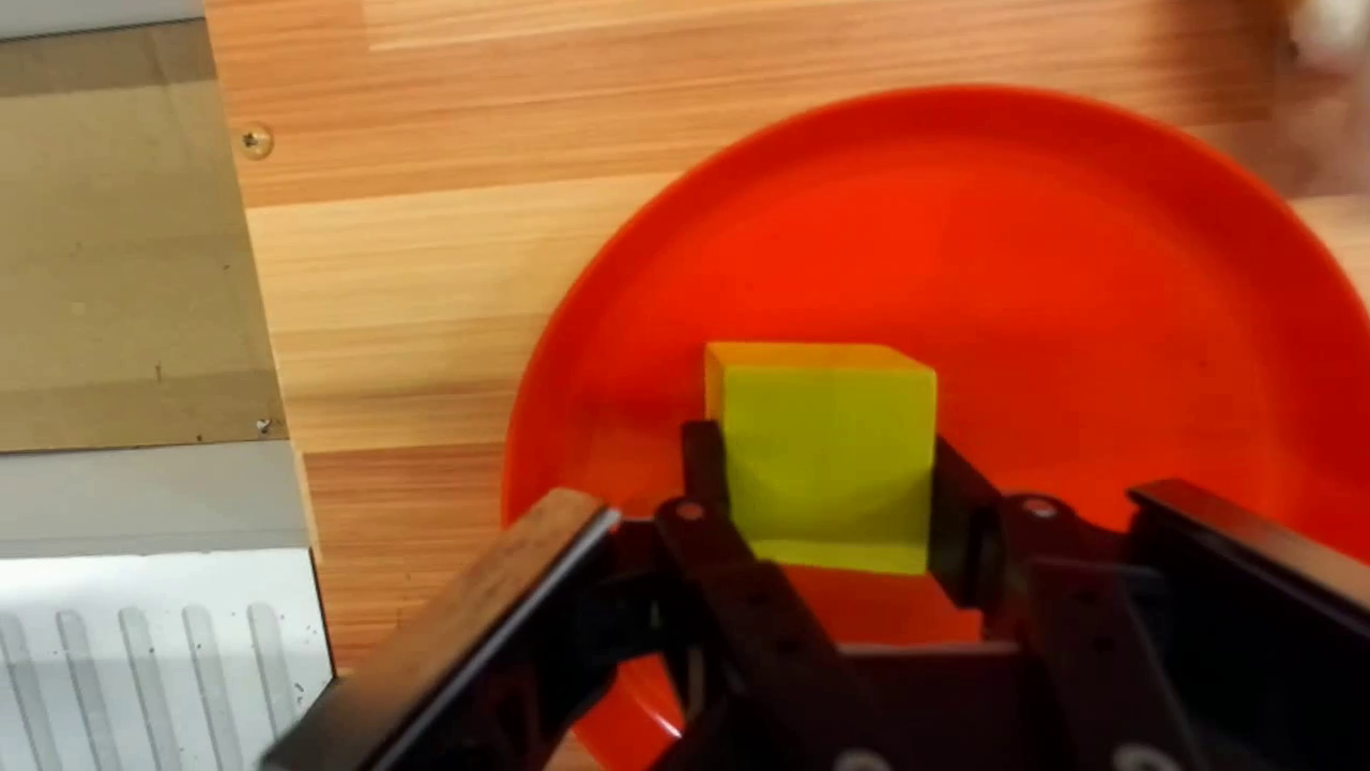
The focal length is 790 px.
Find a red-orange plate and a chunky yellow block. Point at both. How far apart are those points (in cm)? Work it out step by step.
Red-orange plate: at (1006, 231), depth ≈ 17.2 cm
Chunky yellow block: at (820, 408), depth ≈ 15.0 cm
Difference in the image plane ≈ 5.9 cm
Depth difference = 17.2 − 15.0 = 2.2 cm
Total distance = √(difference in the image plane² + depth difference²) = √(5.9² + 2.2²) = 6.3 cm
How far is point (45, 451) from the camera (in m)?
0.322
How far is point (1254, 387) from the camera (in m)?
0.173
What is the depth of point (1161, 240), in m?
0.165
